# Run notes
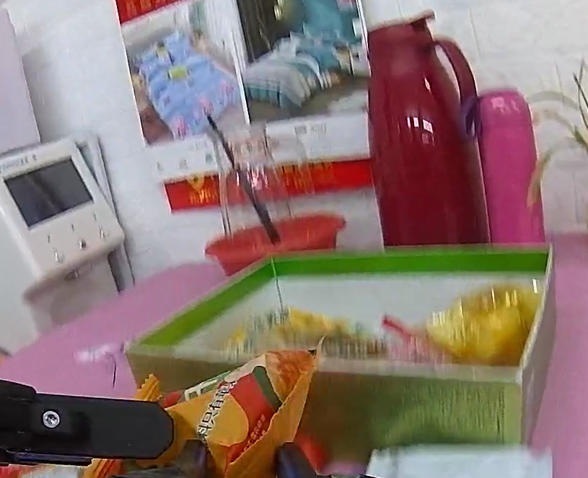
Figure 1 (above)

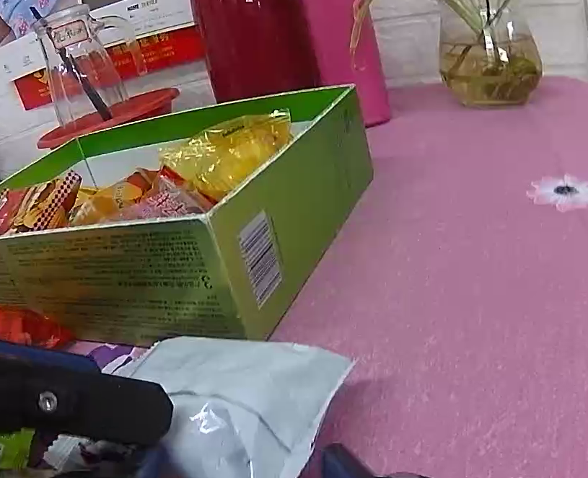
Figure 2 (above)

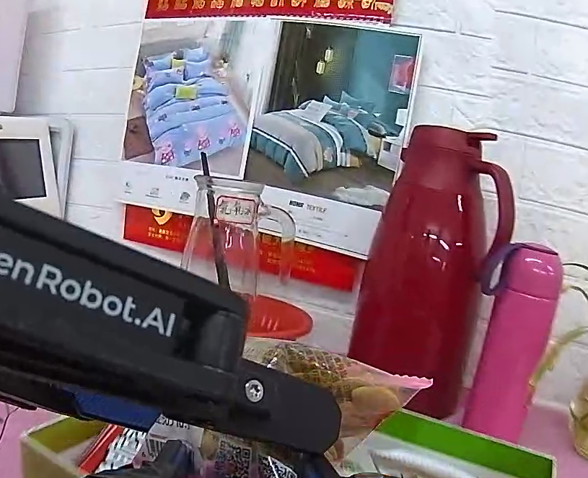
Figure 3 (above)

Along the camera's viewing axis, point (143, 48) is 0.75 m out.
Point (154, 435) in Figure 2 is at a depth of 0.13 m.
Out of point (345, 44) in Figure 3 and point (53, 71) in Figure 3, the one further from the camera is point (53, 71) in Figure 3.
